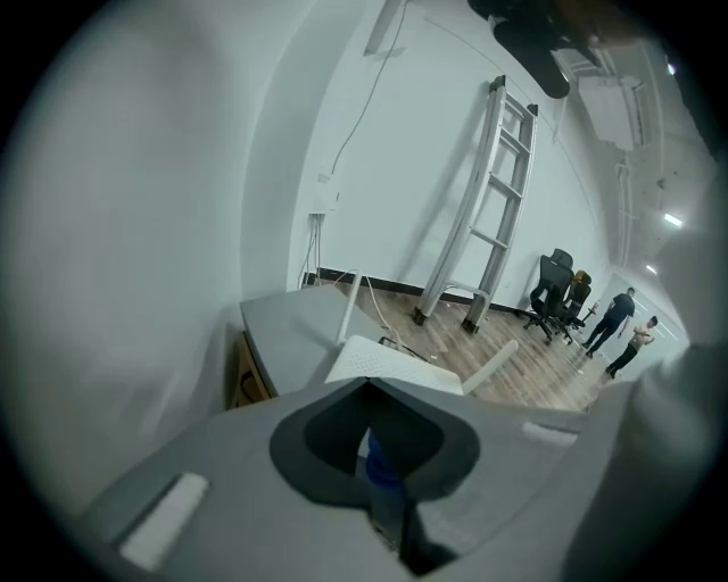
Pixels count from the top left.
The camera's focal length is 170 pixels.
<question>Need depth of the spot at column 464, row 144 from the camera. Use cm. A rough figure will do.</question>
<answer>The depth is 86 cm.</answer>
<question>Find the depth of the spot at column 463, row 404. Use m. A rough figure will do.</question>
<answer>The spot at column 463, row 404 sits about 0.06 m away.</answer>
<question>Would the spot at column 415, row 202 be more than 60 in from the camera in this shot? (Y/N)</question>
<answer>N</answer>
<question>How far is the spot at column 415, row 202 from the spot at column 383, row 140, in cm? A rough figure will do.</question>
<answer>My estimate is 44 cm.</answer>
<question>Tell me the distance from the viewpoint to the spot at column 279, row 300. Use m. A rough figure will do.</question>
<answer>Roughly 0.31 m from the viewpoint.</answer>
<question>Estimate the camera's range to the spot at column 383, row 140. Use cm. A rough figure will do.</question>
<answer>The camera is 81 cm from the spot at column 383, row 140.</answer>
